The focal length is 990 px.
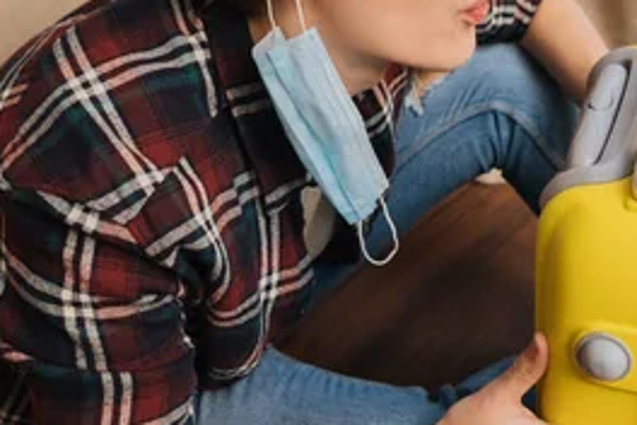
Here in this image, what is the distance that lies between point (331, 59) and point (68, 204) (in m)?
0.22

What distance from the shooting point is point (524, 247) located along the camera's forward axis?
139 cm

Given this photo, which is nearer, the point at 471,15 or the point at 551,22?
the point at 471,15

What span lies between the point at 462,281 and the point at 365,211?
55cm

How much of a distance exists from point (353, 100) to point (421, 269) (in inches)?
22.7

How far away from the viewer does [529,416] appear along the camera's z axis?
72cm

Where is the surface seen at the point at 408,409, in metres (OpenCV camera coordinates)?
(0.08, 0.17, 0.87)

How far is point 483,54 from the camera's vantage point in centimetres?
105

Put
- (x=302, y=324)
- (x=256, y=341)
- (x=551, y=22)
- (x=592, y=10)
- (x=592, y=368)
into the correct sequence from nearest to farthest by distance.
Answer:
(x=592, y=368)
(x=256, y=341)
(x=551, y=22)
(x=302, y=324)
(x=592, y=10)

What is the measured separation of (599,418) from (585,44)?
485 mm

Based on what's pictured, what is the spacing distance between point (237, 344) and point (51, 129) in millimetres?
232

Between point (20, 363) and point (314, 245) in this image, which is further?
point (314, 245)

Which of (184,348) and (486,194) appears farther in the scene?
(486,194)

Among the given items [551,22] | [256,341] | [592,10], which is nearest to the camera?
[256,341]

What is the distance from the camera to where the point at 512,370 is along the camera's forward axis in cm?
72

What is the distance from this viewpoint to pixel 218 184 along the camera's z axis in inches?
29.9

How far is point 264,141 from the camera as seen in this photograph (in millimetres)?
783

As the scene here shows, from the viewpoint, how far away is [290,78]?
74 cm

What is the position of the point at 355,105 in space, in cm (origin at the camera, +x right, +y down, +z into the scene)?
(3, -9, 83)

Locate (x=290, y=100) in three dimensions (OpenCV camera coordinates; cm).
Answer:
(-2, -8, 75)

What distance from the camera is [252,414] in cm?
87

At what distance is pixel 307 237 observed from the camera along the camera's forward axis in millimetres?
951

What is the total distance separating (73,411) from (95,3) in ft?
1.05
